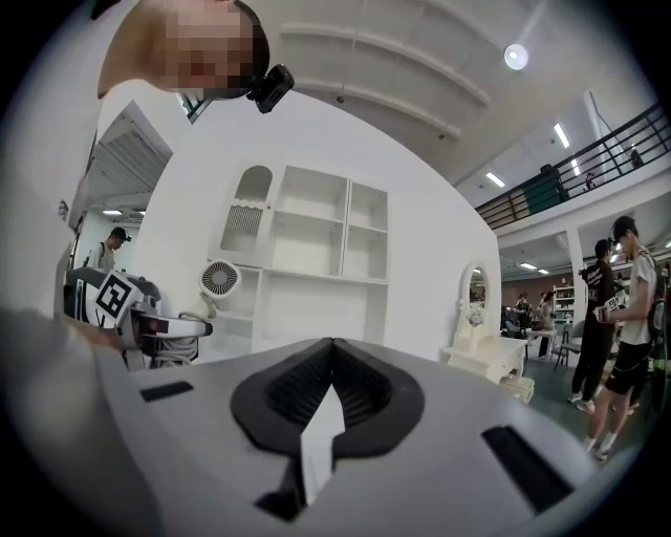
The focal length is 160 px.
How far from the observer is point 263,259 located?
737 millimetres

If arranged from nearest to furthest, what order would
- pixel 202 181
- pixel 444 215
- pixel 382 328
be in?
pixel 382 328
pixel 202 181
pixel 444 215

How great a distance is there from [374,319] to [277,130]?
70.97 inches

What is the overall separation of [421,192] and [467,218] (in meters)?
0.697

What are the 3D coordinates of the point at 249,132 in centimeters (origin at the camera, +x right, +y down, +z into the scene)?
(-81.5, -123.7, 112.1)

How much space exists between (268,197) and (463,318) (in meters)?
1.778

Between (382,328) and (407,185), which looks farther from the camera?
(407,185)

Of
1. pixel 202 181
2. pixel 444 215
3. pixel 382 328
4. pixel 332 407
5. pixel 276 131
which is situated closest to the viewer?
pixel 332 407

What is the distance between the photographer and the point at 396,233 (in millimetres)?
1216

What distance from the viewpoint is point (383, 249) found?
0.971m

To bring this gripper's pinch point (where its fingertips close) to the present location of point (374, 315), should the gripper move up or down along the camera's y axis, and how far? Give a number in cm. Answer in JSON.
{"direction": "down", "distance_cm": 27.6}

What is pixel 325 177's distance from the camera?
94.5 cm

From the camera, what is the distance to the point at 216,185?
3.301ft

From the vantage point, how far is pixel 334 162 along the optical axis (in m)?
1.212

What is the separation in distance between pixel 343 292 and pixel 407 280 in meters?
0.518

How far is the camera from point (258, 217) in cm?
76.2

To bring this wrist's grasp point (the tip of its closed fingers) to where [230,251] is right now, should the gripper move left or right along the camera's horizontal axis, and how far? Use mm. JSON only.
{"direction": "left", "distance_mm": 516}

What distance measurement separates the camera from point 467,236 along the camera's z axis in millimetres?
1430

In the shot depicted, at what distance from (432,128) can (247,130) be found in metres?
4.844

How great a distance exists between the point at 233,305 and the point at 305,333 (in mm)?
827

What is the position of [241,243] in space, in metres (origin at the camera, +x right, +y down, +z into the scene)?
(-0.477, -0.104, 0.731)

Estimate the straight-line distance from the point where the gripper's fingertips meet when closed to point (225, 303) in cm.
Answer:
22.6

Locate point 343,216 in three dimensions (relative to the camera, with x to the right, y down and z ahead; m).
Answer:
(0.044, -0.281, 0.908)

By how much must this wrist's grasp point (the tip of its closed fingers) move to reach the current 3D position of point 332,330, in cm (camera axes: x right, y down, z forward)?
(-1.3, 40.1, 92.6)

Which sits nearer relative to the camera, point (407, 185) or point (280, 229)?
point (280, 229)

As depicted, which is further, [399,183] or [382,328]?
[399,183]

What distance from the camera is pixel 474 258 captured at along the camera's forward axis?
1412 mm
